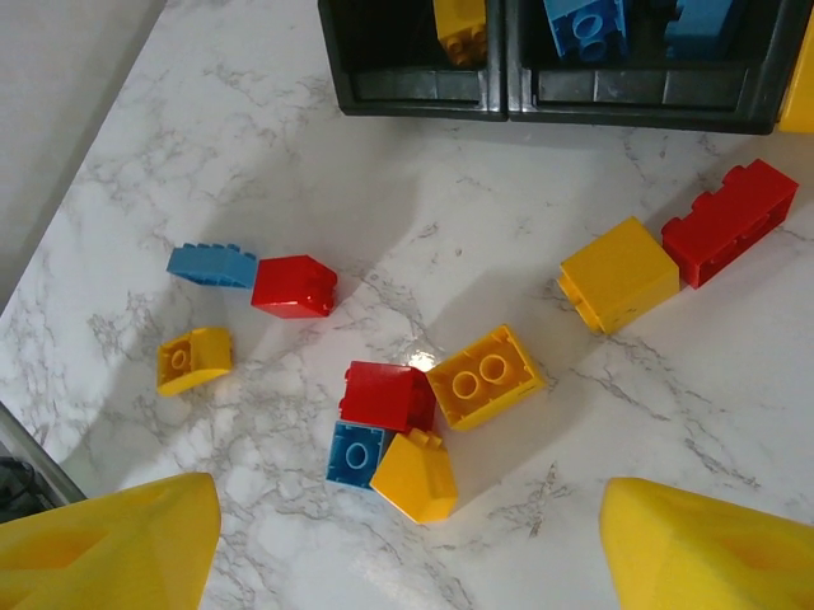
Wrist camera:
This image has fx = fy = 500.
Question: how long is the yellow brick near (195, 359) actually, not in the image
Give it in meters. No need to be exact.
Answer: 0.06 m

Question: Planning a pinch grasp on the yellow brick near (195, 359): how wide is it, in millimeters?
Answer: 36 mm

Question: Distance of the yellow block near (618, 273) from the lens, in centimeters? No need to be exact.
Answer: 21 cm

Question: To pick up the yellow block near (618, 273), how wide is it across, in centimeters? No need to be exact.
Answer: 4 cm

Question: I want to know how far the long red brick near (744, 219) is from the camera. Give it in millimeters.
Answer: 198 mm

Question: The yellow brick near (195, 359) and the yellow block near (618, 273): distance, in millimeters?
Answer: 268 mm

